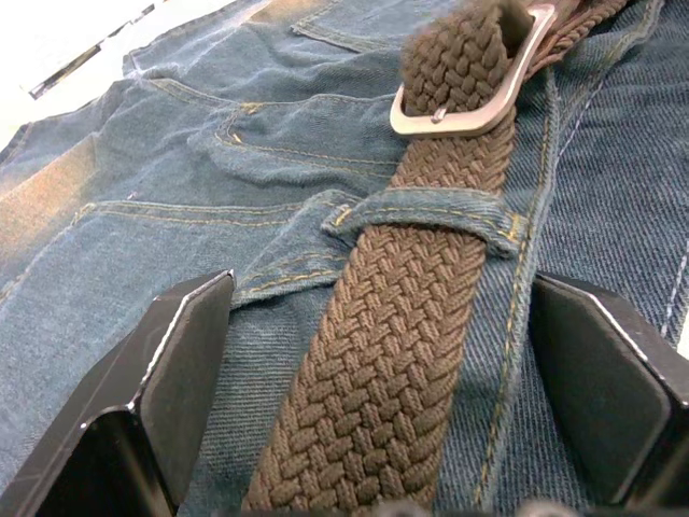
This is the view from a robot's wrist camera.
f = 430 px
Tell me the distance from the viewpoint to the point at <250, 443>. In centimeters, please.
Approximately 9.2 cm
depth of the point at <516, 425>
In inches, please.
Approximately 3.3 in
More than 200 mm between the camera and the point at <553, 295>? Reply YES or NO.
NO
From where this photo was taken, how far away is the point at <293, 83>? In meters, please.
Approximately 0.214 m
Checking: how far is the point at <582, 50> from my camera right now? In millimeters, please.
Approximately 132 mm
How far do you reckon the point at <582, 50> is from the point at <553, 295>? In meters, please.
Approximately 0.095 m
